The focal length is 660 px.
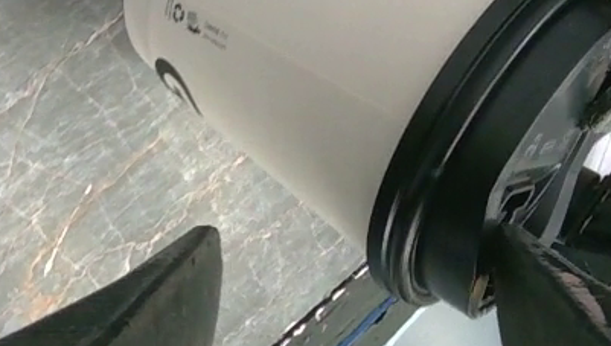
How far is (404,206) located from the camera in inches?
5.06

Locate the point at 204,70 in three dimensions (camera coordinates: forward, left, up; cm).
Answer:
(16.5, 2.4, 2.5)

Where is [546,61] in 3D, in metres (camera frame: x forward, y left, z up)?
(0.123, -0.047, 0.022)

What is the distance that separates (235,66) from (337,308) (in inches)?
10.96

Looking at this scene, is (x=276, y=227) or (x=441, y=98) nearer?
(x=441, y=98)

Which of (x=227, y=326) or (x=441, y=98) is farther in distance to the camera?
(x=227, y=326)

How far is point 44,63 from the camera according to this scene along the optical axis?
18.2 centimetres

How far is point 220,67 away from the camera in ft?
0.527

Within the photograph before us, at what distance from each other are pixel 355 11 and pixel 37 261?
135 millimetres

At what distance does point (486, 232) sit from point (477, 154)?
0.016 m

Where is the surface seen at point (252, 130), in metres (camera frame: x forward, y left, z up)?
(0.159, 0.012, 0.010)

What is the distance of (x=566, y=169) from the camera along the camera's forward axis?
0.166 meters

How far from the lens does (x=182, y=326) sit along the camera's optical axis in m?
0.121

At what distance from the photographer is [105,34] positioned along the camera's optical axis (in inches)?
7.54

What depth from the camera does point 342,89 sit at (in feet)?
0.447

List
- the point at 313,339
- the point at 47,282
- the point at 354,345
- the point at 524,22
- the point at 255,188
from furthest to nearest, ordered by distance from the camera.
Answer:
the point at 354,345
the point at 313,339
the point at 255,188
the point at 47,282
the point at 524,22

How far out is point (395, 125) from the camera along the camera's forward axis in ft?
0.422

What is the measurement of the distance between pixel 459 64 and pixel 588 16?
2.9cm

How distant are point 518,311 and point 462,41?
53 mm

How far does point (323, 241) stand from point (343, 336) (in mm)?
114

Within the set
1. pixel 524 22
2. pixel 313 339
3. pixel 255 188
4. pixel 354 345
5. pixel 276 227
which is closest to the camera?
pixel 524 22

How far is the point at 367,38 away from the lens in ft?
0.443

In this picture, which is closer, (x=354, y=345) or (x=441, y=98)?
(x=441, y=98)
